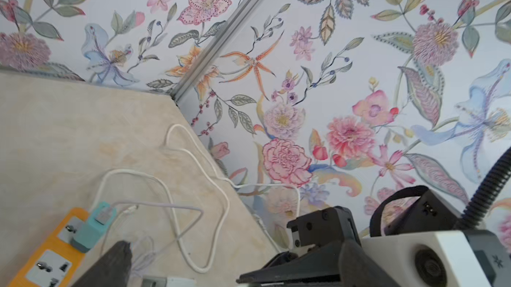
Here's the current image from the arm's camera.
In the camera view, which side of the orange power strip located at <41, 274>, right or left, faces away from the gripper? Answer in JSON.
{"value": "left"}
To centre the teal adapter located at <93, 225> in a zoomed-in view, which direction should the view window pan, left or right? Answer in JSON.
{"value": "left"}
